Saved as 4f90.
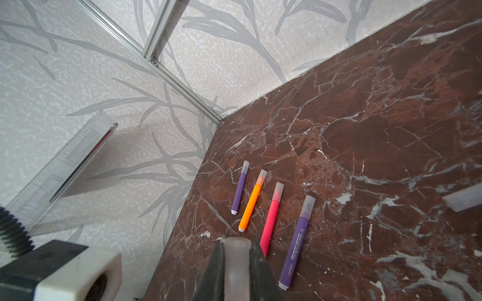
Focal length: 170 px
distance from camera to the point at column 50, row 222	47.0 centimeters
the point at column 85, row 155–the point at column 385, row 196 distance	64.4 centimeters
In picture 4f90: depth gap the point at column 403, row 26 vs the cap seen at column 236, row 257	25.4 centimeters
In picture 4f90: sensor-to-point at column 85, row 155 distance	45.4 centimeters
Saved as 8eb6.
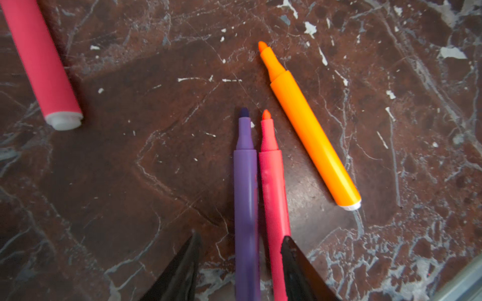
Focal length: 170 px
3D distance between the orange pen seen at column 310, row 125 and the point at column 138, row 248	13.2 centimeters
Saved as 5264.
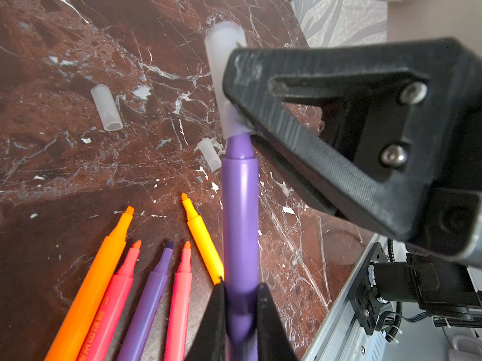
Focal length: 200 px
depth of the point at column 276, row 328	6.1 centimeters
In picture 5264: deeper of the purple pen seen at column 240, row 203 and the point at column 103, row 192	The point at column 103, row 192
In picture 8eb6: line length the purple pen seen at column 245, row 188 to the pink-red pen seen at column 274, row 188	1.8 centimeters
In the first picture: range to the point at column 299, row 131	39.3 centimeters
